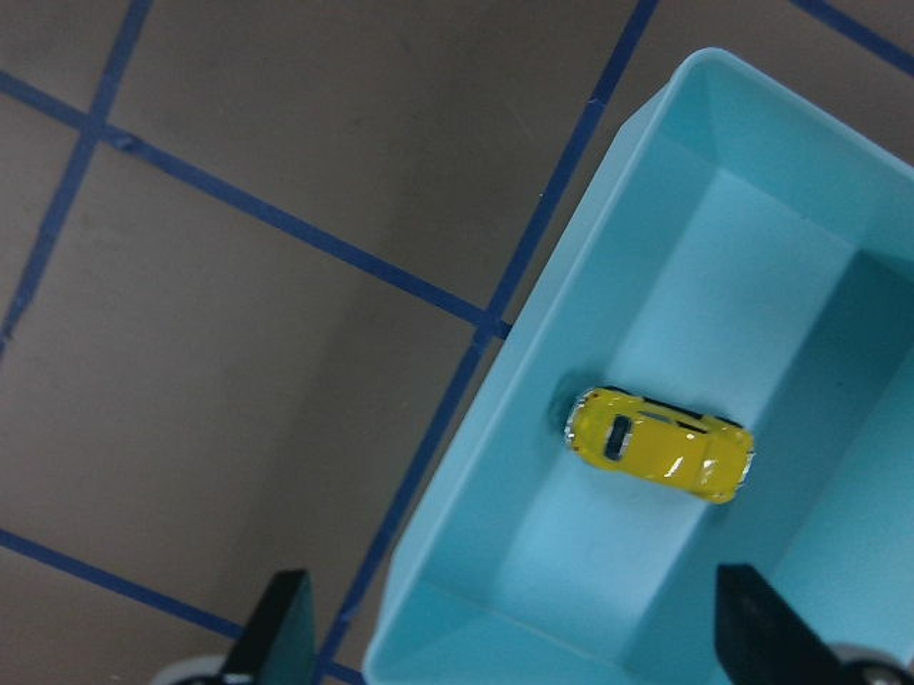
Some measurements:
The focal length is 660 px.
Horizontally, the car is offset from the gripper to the right.
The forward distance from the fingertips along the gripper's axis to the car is 20.6 centimetres.
